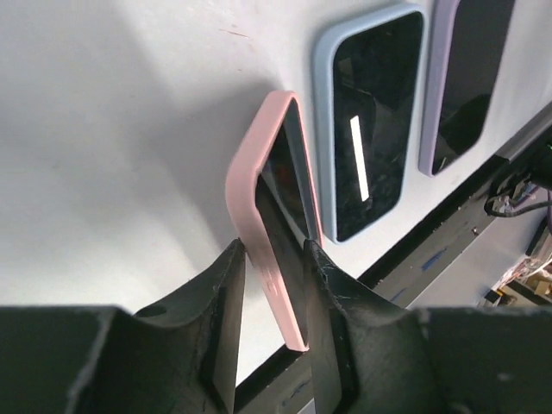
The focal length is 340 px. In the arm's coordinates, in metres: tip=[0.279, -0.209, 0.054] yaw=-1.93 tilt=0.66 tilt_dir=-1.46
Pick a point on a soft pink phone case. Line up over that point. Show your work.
Soft pink phone case: at (259, 198)
Going straight down, the gripper lands at: (274, 249)
Gap right in the image ≈ -0.006 m
Gap up in the image ≈ 0.028 m
Image right, in the arm's axes = (cos(yaw), sin(yaw)) = (cos(-1.93), sin(-1.93)) = (-0.352, -0.936)
Image up, in the arm's axes = (-sin(yaw), cos(yaw)) = (0.936, -0.352)
Move = gap right × image right + gap up × image up = -0.006 × (-0.352, -0.936) + 0.028 × (0.936, -0.352) = (0.028, -0.004) m
Goal = tip + move = (0.279, -0.209) + (0.028, -0.004) = (0.307, -0.213) m
Length of the move = √(0.028² + (-0.004)²) = 0.028 m
Lined up to begin with (within 0.02 m)? 0.028 ≥ 0.02, so no
